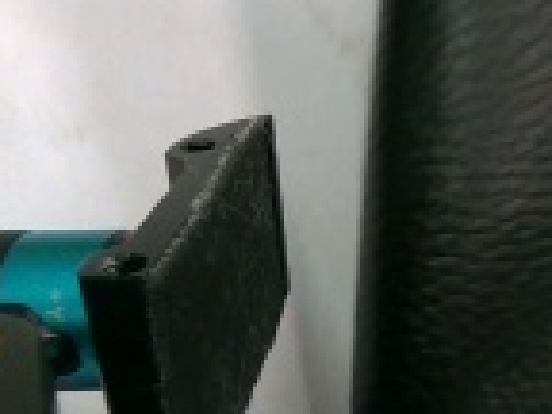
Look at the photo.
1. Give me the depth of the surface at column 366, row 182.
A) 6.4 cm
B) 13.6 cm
B) 13.6 cm
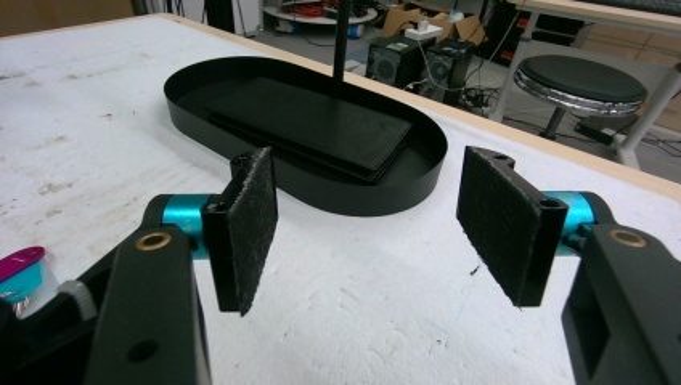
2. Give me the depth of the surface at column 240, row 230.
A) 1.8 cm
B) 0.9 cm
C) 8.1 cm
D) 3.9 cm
C) 8.1 cm
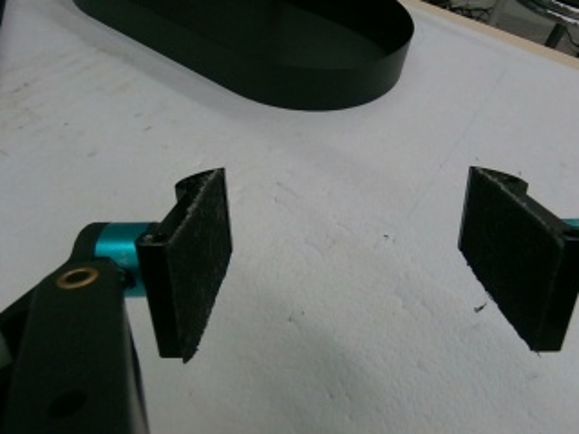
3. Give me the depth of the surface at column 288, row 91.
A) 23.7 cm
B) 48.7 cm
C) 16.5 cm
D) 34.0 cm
A) 23.7 cm
